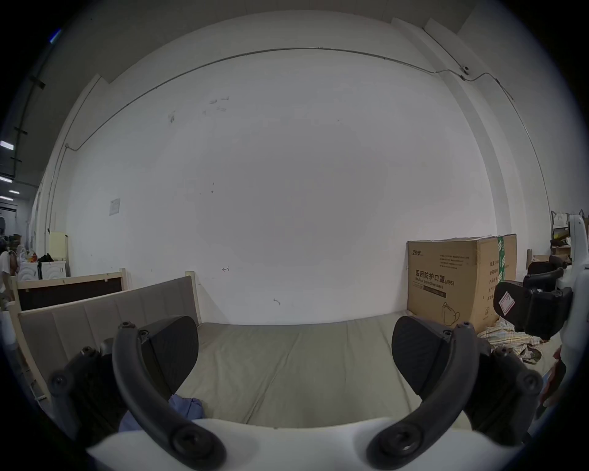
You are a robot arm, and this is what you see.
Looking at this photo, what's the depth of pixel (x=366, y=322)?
97.5 centimeters.
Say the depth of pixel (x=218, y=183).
113.5 centimeters.
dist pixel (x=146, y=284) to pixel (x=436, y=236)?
242.4 centimeters.
